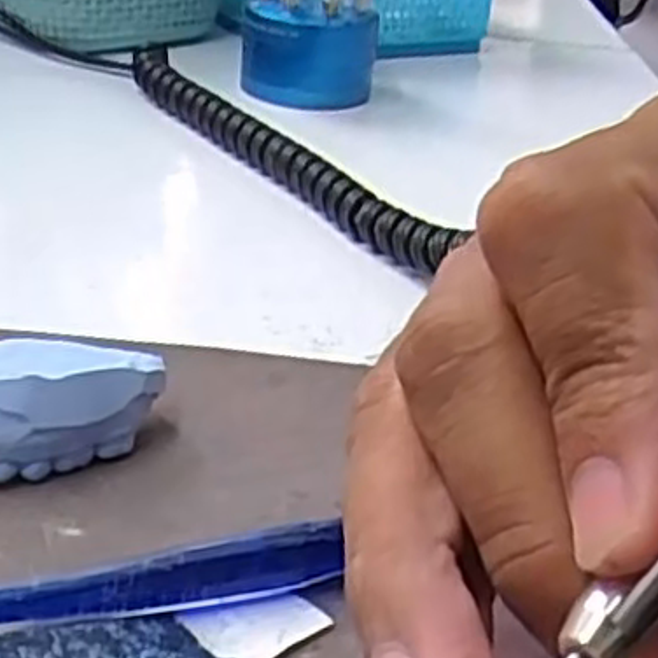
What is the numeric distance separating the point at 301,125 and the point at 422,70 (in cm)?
12.1

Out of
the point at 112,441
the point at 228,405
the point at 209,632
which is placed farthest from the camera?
the point at 228,405

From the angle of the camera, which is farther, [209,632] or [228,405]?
[228,405]

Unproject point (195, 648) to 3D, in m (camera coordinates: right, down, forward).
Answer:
(-0.024, 0.057, 0.195)

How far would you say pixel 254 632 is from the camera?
0.201 metres

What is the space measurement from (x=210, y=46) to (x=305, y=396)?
1.095ft

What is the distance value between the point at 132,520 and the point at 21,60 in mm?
355

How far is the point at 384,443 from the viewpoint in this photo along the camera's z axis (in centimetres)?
14.5

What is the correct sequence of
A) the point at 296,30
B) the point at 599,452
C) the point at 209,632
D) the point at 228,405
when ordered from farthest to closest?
the point at 296,30 > the point at 228,405 > the point at 209,632 > the point at 599,452

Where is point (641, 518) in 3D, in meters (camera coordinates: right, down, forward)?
(0.033, 0.020, 0.118)

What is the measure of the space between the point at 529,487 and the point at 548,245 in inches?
1.12

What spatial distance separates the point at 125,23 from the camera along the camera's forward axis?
1.693ft

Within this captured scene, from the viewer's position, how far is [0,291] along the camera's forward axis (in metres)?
0.637

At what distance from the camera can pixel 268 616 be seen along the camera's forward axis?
205 mm

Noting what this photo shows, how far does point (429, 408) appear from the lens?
140 millimetres

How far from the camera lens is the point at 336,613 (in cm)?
20.7

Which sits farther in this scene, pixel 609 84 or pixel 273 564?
pixel 609 84

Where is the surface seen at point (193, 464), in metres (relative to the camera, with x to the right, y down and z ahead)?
(-0.031, 0.031, 0.247)

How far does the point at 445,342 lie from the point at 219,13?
1.537 feet

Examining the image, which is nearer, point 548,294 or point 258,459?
point 548,294

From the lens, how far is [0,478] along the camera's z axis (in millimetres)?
229

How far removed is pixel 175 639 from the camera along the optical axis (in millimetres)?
196

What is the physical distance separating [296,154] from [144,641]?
0.756 feet
